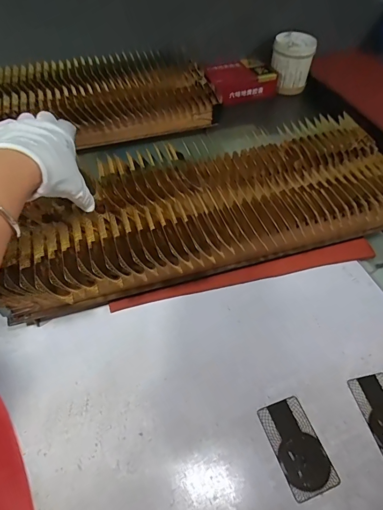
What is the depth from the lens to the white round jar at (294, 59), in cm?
79.9
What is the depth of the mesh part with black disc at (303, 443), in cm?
34.3
